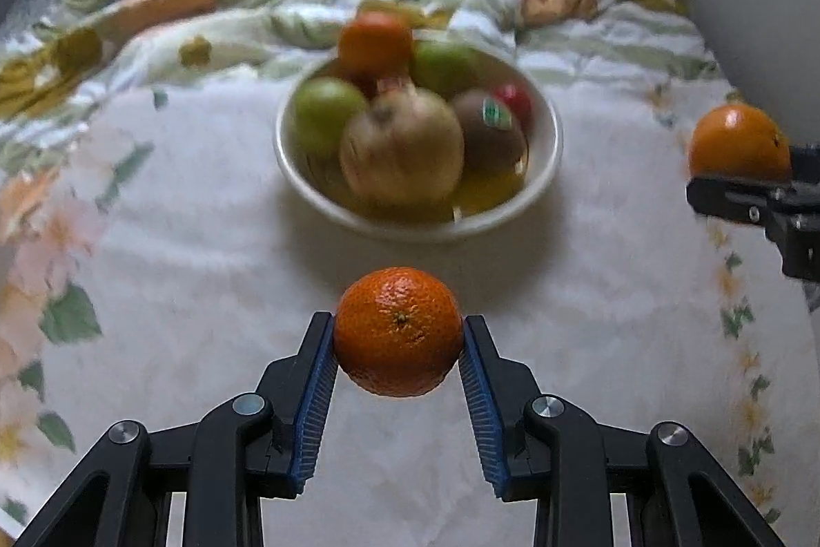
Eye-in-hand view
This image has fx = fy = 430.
**Question:** The camera defines the axes x right, y down, z forward. What's the position of the mandarin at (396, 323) relative to it in cm?
**Answer:** (-0.1, 2.6, 10.2)

